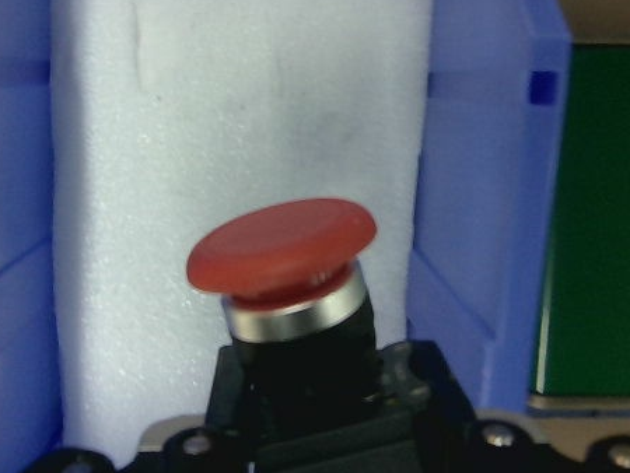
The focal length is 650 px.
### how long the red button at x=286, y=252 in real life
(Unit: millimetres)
Roughly 44 millimetres.

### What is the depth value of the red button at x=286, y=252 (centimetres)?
13.7 centimetres or so.

